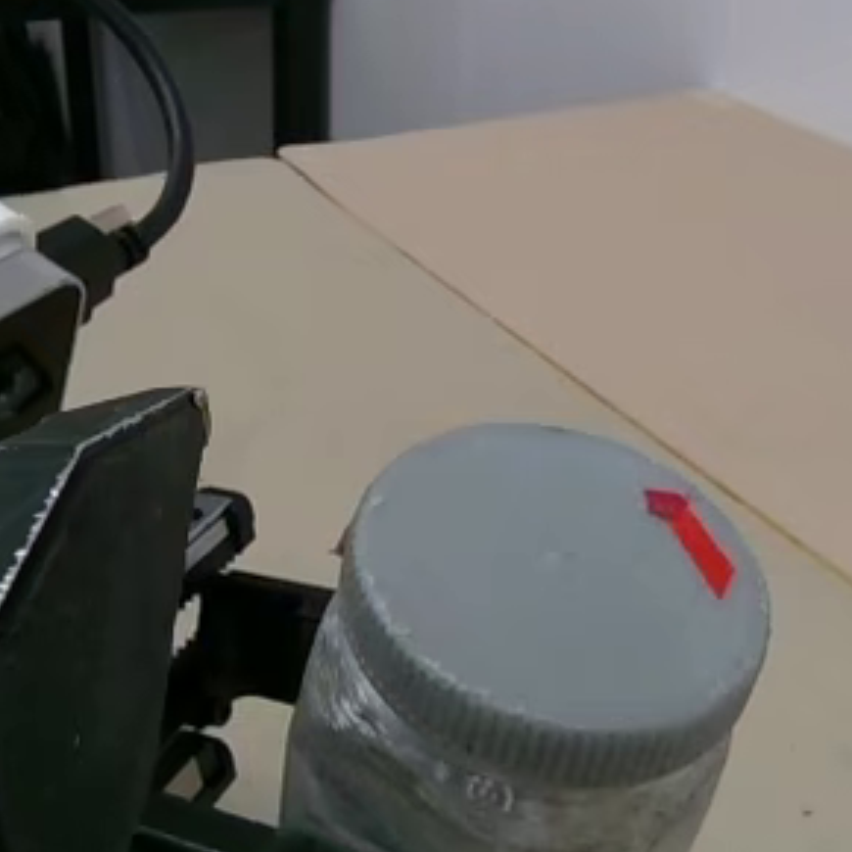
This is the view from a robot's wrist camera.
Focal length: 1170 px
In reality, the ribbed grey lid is 5.1 cm wide.
